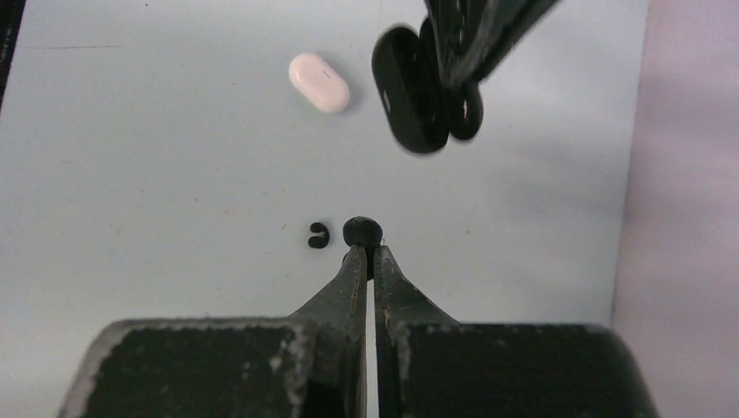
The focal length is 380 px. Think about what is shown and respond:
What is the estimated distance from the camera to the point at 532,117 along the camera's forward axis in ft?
1.561

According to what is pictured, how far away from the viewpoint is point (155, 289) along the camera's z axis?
13.42 inches

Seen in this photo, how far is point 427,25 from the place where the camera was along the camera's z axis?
18.7cm

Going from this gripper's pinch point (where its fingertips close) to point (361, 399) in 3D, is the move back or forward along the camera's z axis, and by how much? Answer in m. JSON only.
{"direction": "back", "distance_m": 0.086}

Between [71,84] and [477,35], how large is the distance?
1.148ft

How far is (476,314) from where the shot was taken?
0.448m

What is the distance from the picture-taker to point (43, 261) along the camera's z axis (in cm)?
31.5

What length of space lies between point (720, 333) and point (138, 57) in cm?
65.8

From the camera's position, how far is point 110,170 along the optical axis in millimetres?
330

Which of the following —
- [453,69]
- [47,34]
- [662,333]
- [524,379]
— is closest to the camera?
[524,379]

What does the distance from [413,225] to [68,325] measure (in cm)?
33.5

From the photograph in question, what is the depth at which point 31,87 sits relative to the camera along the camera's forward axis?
31.3cm

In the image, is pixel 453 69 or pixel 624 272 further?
pixel 624 272

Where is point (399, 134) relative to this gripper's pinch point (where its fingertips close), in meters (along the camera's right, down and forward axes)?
(0.015, -0.058, 0.051)

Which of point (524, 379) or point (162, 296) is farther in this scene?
point (162, 296)

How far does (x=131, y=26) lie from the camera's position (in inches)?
13.21

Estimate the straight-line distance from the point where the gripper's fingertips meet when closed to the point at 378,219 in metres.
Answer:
0.260

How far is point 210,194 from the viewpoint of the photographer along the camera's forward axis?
14.02 inches

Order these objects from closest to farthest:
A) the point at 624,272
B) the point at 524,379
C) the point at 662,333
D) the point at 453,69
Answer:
the point at 524,379
the point at 453,69
the point at 662,333
the point at 624,272

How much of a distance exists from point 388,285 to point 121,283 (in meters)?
0.330

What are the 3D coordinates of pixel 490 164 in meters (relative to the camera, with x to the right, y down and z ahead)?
(0.143, -0.057, 0.455)

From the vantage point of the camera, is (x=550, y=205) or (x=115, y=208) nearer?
(x=115, y=208)

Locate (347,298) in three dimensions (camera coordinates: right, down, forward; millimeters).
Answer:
(-6, 21, 91)

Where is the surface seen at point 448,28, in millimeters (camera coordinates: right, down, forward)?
(34, -82, 167)

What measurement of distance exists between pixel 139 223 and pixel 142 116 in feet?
0.320

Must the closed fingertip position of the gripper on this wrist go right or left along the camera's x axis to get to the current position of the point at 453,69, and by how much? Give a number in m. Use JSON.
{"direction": "right", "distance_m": 0.039}

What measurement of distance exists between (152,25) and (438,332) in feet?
1.354
